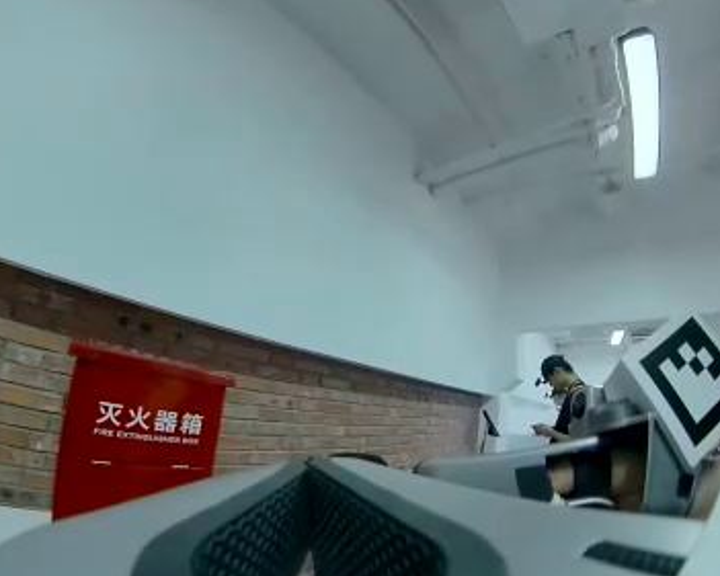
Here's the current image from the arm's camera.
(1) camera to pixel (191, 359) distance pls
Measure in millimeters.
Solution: Somewhere near 932 millimeters.
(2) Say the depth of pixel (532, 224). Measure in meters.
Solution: The depth is 3.24 meters.
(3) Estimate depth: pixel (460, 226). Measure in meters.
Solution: Pixel (460, 226) sits about 2.67 meters away.
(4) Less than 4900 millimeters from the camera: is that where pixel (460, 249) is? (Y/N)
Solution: Y
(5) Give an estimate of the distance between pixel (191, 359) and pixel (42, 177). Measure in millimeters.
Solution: Roughly 729 millimeters in a straight line.
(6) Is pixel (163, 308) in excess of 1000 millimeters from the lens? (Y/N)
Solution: N
